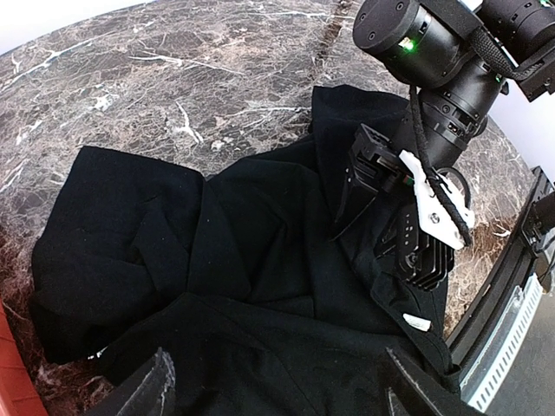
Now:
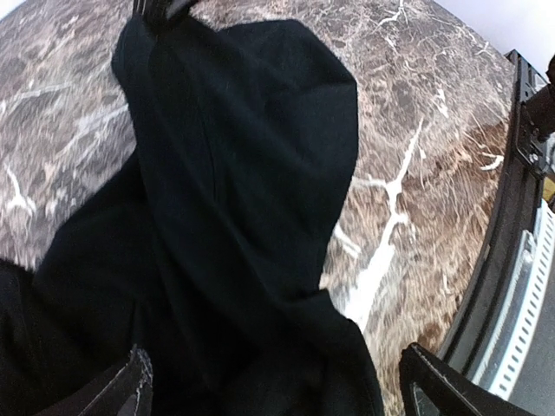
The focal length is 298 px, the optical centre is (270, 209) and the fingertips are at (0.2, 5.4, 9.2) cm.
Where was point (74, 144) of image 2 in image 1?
[243, 114]
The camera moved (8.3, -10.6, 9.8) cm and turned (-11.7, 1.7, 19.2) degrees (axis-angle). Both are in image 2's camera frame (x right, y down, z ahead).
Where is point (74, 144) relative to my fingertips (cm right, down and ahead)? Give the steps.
Match in image 1: (243, 114)
Lens distortion: too large to triangulate
Estimated depth ≈ 21.8 cm
Right of the camera ≈ -17.2 cm
Down from the camera ≈ -5.7 cm
Offset = (right, down, depth) − fingertips = (-17.2, -5.7, 21.8) − (0.2, 5.4, 9.2) = (-17.4, -11.1, 12.6) cm
If I closed now, would that point be between the fingertips? no
